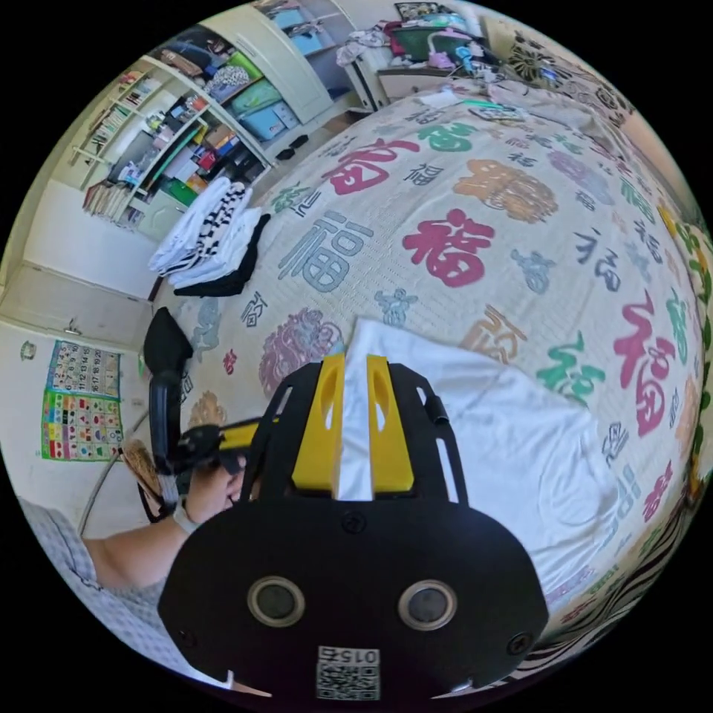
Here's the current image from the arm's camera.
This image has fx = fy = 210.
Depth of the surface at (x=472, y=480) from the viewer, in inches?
8.1
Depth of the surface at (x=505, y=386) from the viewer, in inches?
8.1
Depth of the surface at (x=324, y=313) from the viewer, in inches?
12.1
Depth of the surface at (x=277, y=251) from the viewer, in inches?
14.5
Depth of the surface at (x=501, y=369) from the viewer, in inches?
8.3
